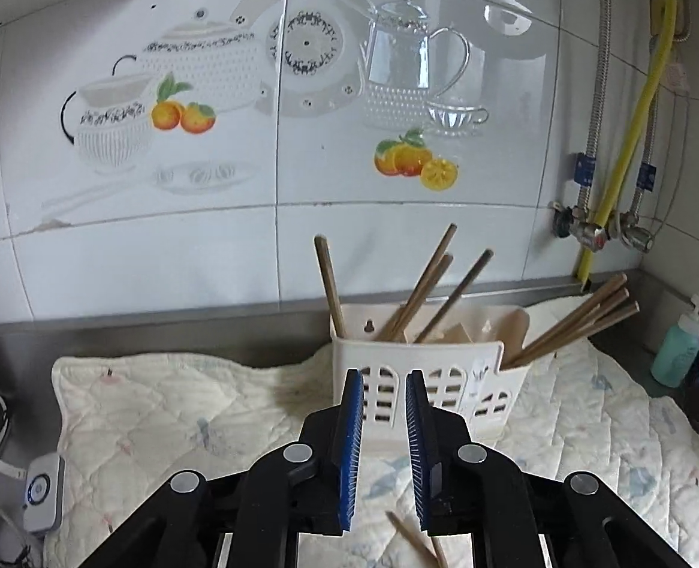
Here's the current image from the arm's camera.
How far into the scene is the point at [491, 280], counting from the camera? about 47.4 centimeters
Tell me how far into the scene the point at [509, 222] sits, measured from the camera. about 43.9 centimeters
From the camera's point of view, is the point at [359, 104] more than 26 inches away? no
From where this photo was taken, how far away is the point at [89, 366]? about 33.9 centimeters
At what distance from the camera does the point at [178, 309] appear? about 38.3 centimeters
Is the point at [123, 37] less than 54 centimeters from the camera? yes
